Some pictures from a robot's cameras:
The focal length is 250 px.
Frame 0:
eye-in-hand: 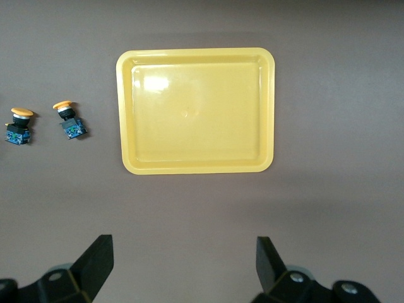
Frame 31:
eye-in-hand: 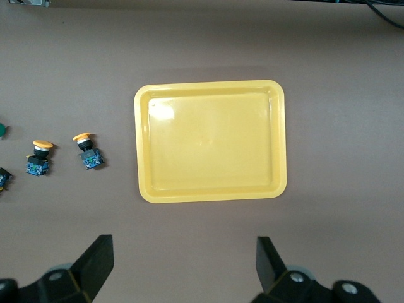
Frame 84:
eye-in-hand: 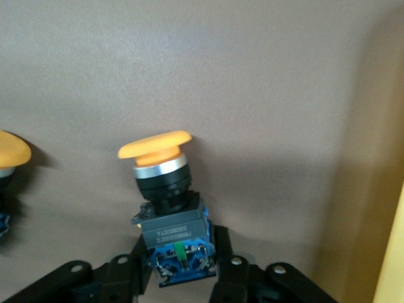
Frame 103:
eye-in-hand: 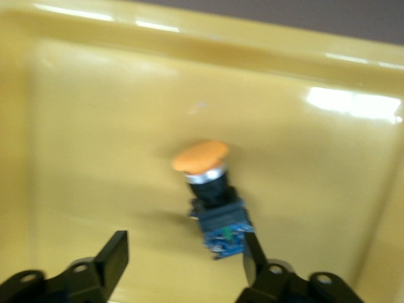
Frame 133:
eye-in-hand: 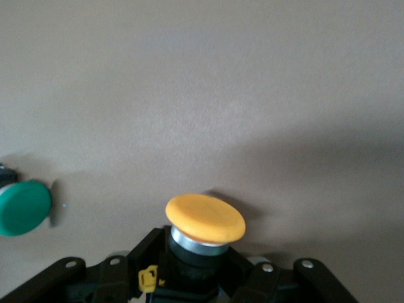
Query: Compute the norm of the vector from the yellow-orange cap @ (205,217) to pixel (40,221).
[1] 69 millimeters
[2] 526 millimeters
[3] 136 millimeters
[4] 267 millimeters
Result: 3
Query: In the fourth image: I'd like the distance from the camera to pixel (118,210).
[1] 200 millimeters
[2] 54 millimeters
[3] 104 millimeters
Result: 1
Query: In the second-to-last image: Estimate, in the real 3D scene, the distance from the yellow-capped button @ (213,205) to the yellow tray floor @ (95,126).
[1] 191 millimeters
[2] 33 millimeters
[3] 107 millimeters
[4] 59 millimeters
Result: 3
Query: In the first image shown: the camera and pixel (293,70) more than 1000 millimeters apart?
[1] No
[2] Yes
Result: 1
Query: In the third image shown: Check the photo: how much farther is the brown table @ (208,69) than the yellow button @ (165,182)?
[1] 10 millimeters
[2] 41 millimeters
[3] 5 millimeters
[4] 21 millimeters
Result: 4
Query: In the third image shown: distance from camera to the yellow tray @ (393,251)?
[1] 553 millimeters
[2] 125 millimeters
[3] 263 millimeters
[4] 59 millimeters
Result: 2
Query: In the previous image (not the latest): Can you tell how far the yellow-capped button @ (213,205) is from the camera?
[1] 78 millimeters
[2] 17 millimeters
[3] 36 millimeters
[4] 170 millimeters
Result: 4
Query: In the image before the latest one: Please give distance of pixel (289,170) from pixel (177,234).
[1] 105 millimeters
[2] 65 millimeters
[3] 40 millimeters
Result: 1
